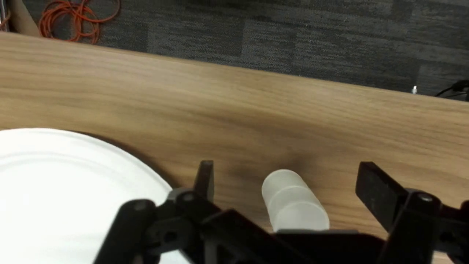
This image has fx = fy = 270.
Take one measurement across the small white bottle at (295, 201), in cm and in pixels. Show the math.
Actual size ≈ 3.0 cm
Edges: (267, 210), (315, 195)
Apparent size = √((315 − 267)² + (210 − 195)²) = 50 px
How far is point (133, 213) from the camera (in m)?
0.10
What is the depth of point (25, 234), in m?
0.21
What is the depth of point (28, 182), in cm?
19.8
